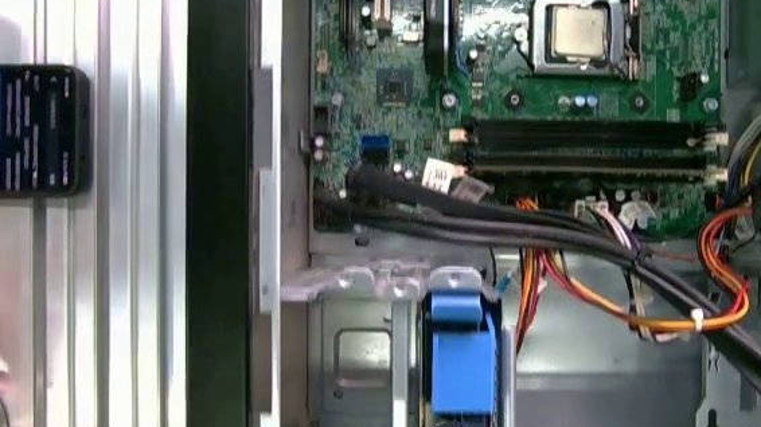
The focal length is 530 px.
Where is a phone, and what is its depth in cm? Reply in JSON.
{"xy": [43, 97], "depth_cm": 31.6}
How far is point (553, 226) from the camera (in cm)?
25.5
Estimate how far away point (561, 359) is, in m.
0.333
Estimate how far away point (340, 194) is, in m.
0.301
